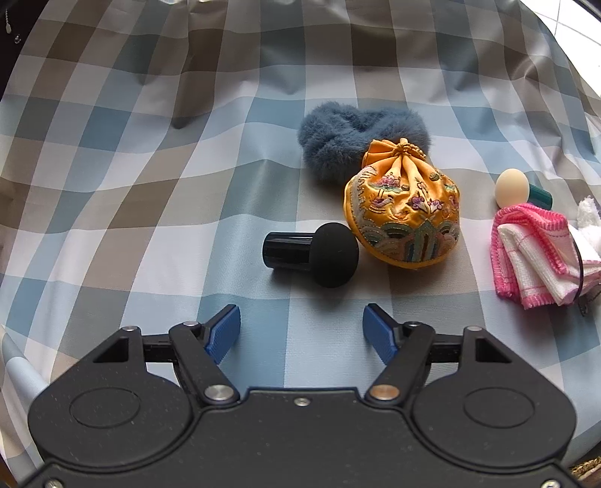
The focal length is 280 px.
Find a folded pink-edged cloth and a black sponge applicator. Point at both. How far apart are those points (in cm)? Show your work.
Folded pink-edged cloth: pixel (533, 255), depth ≈ 12.9 cm
Black sponge applicator: pixel (312, 253), depth ≈ 15.7 cm
Gap across the image ≈ 13.7 cm
Depth gap = 15.7 − 12.9 = 2.8 cm
Straight-line distance = √(gap across the image² + depth gap²) = √(13.7² + 2.8²) = 14.0 cm
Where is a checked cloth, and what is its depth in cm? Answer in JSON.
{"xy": [150, 225], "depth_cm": 22.0}
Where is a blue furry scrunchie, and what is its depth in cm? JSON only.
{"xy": [361, 131], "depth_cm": 20.8}
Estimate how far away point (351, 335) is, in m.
0.15
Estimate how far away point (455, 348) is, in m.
0.08
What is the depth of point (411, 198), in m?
0.14
